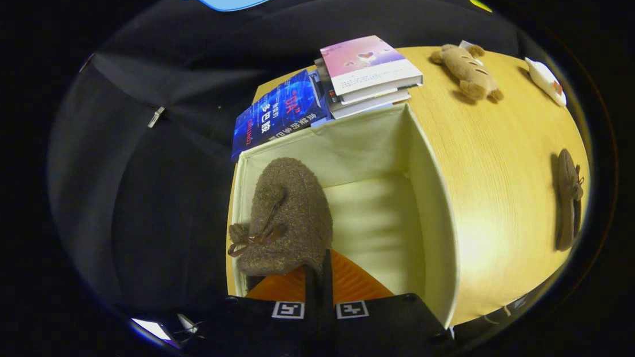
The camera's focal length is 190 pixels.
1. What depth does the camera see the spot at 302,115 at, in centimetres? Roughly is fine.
34
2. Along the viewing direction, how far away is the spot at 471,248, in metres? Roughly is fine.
0.20
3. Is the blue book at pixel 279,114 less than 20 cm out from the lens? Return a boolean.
false
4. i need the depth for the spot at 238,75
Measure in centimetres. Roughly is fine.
59
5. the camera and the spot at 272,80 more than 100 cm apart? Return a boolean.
false
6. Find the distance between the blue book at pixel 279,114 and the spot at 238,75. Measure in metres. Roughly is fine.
0.44
